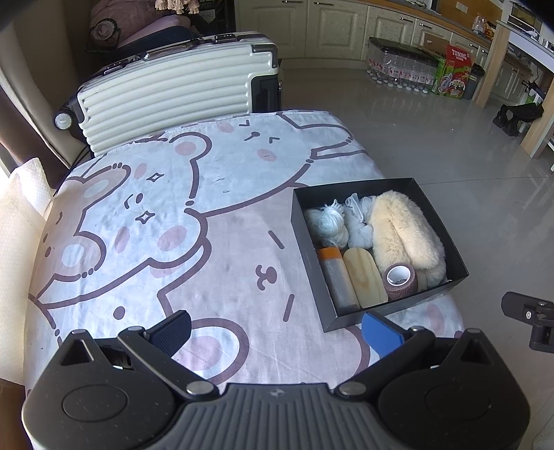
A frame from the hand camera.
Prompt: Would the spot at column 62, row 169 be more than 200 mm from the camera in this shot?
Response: Yes

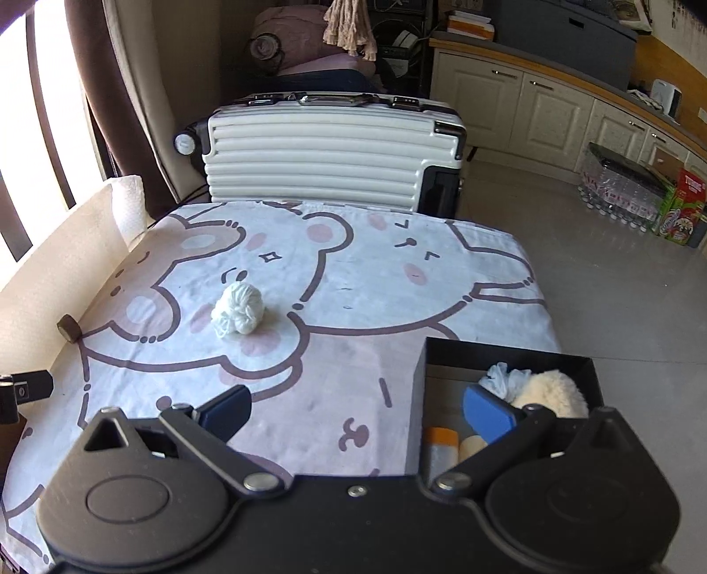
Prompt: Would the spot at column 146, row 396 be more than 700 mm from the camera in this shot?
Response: No

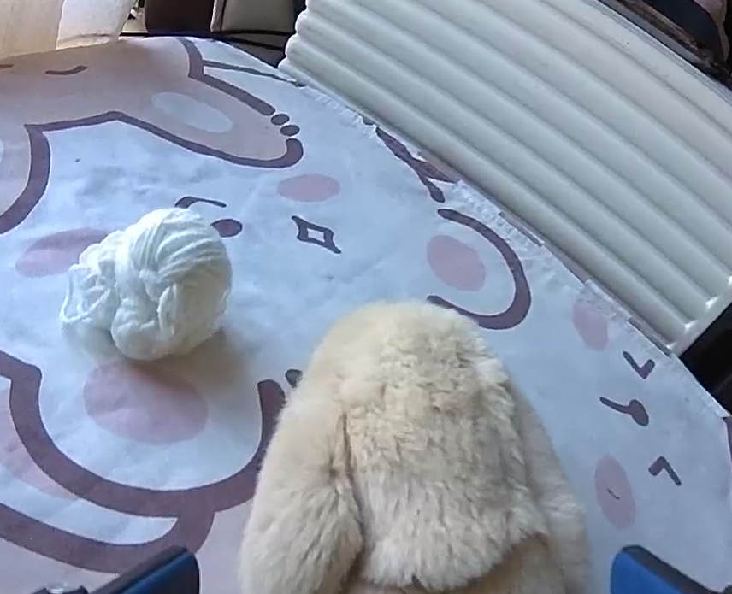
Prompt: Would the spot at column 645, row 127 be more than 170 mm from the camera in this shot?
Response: Yes

